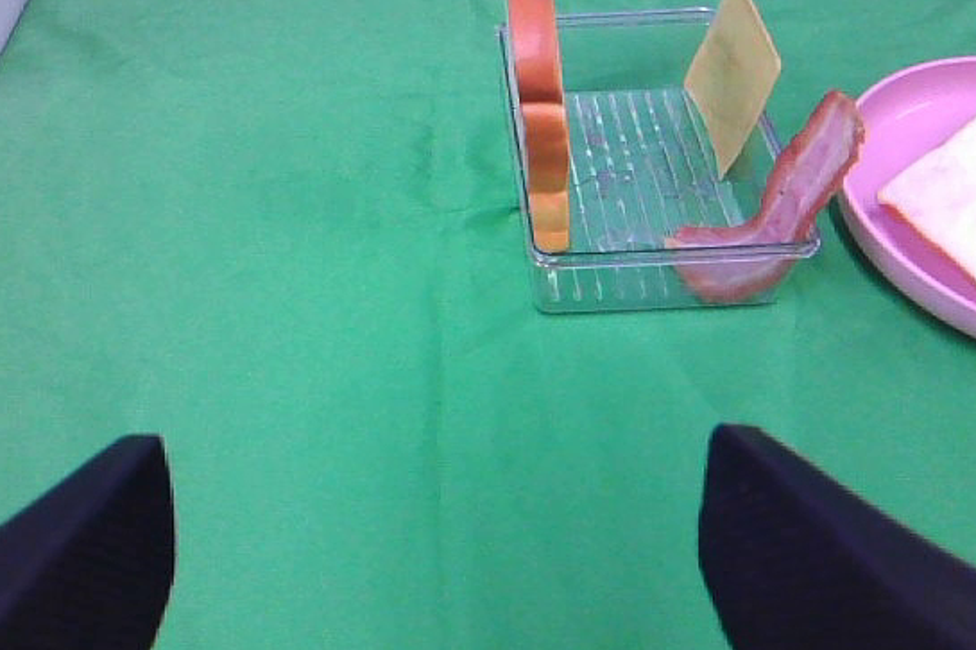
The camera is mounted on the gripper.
Query: Which way should the end effector shift to line up with the bread slice at x=951, y=196, left or right?
Result: right
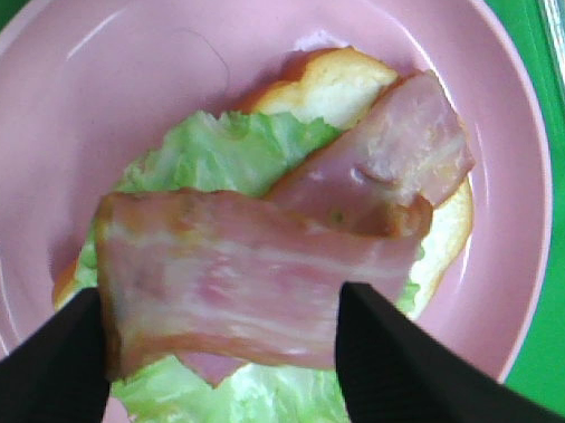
Query: Which way should the end effector shift to line up with the round pink plate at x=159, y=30, left or right?
Result: left
